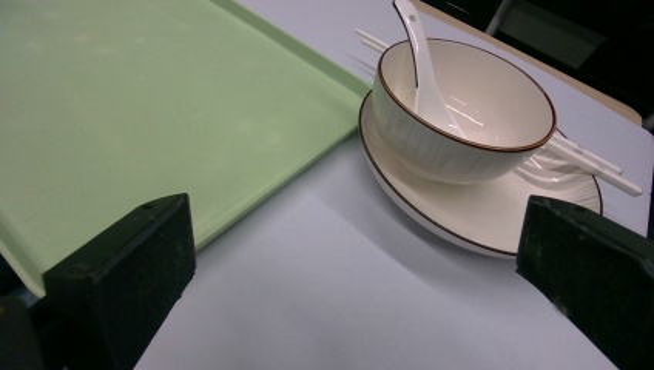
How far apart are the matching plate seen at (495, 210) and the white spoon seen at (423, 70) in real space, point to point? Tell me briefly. ~4.5 in
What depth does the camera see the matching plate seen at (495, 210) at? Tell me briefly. It's 9.5 in away.
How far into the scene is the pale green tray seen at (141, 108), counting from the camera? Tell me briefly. About 9.5 in from the camera.
